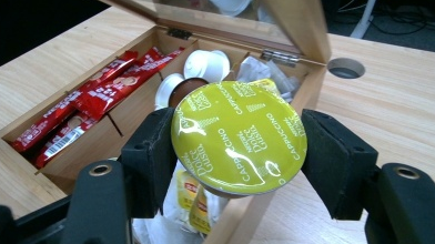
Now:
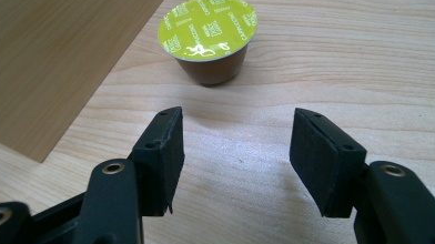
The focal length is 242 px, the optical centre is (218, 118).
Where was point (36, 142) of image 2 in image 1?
out of view
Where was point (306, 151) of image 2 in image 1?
on the gripper
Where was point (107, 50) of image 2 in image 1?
[255, 225]
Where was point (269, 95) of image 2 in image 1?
out of view
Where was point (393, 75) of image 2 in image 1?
out of view
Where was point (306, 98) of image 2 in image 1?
out of view
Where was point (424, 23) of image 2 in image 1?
out of view
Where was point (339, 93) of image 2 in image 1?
out of view
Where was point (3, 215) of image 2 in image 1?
on the gripper
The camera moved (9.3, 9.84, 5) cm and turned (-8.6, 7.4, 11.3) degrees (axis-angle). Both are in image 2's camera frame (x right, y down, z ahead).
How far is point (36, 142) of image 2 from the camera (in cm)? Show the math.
Same point in image 1: out of view, so can't triangulate
Estimated depth ≈ 13.0 cm
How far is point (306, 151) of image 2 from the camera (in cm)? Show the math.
Same point in image 1: it moves with the camera, so can't triangulate
Estimated depth ≈ 8.7 cm
